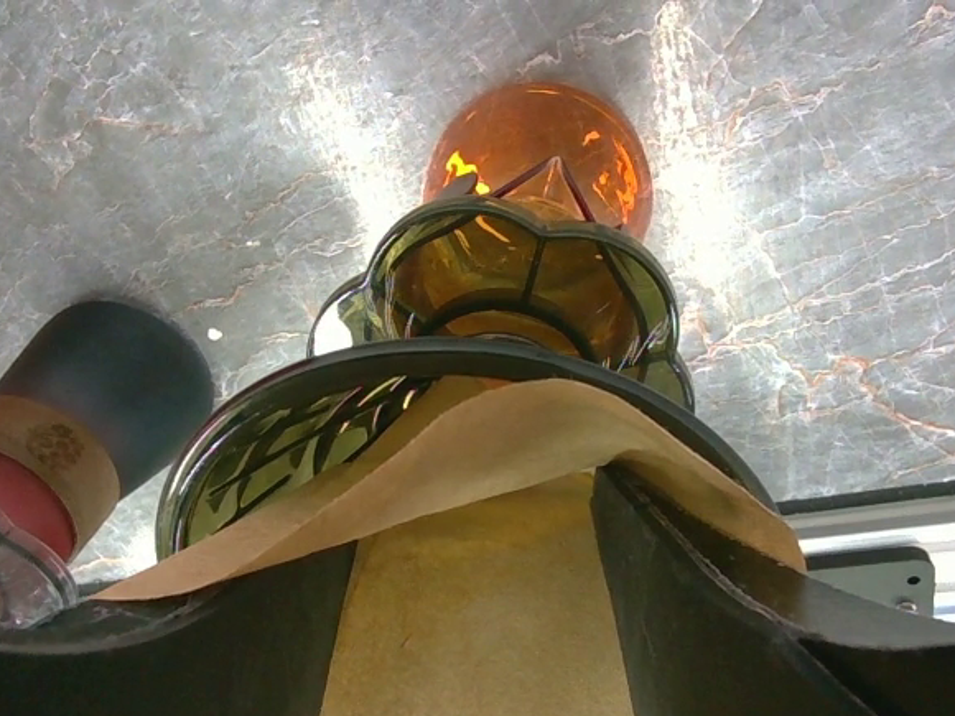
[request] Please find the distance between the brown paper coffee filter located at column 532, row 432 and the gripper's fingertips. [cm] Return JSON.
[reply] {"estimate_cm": 4.6}
